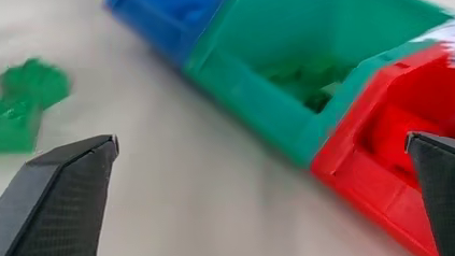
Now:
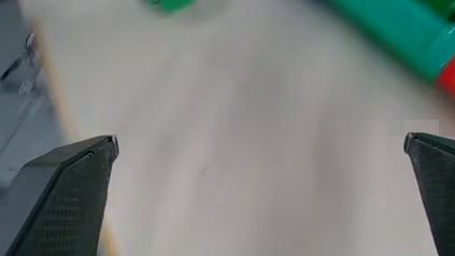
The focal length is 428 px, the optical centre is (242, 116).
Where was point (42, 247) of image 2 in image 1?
on the gripper
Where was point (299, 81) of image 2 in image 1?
[176, 176]
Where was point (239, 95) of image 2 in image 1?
[110, 198]
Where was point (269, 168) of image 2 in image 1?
out of view
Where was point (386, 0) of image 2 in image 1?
[257, 91]
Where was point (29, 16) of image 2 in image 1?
out of view
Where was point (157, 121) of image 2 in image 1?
hidden
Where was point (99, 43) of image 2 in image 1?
out of view
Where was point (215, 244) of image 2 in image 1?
out of view
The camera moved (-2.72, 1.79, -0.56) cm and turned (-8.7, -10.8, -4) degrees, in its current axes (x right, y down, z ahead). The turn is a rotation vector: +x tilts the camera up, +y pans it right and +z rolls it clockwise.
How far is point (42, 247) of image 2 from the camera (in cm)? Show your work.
In image 1: it moves with the camera, so can't triangulate
Depth by eye ≈ 6.4 cm
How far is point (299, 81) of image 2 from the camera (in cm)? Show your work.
In image 1: (176, 176)
Lens distortion: small
Without the rotation = (176, 176) rotated by (8.7, 10.8, 4) degrees = (256, 108)
Parallax in x = 256 − 299 = -43 px
Pixels from centre = 256 − 242 = 14 px
Depth = (focal length × move right − pixels from centre × move ahead) / parallax = (428 × (-2.72) − 14 × (-0.56)) / (-43) = (-1164.16 − (-7.84)) / (-43) = -1156.32 / (-43) = 26.9 cm
